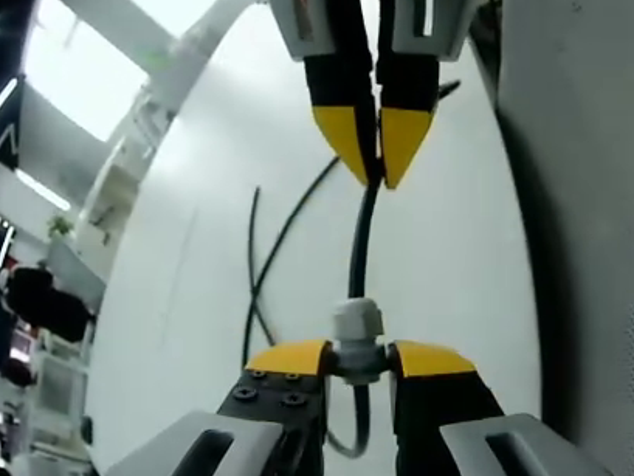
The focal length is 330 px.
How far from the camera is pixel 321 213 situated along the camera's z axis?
379mm

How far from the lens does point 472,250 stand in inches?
9.53

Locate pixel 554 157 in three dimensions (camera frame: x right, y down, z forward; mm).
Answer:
(178, -56, 195)

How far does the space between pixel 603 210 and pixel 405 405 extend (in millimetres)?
185

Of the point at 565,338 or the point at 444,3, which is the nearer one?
the point at 444,3

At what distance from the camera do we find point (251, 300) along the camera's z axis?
15.68 inches

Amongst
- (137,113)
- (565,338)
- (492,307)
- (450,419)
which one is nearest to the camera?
(450,419)

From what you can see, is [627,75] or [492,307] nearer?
[627,75]

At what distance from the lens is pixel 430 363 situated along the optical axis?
90 mm

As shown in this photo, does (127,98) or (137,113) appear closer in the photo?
(137,113)

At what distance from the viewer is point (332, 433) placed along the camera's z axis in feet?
0.844

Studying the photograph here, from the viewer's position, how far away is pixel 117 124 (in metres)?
3.051

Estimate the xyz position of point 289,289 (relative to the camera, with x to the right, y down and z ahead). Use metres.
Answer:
(-0.031, 0.057, 0.363)

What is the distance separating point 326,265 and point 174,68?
1.592 metres

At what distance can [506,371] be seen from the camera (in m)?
0.189

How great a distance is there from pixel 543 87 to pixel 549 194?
0.085m

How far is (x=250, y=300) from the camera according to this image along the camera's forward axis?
1.321ft

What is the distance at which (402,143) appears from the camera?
0.122m

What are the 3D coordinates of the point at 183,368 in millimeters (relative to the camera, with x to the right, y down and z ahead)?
(-206, 202, 447)

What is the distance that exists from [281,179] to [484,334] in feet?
1.131

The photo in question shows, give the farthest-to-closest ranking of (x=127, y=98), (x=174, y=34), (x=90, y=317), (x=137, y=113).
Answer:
1. (x=127, y=98)
2. (x=174, y=34)
3. (x=137, y=113)
4. (x=90, y=317)

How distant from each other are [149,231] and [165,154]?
1.246ft

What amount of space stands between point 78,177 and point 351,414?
502.7 centimetres
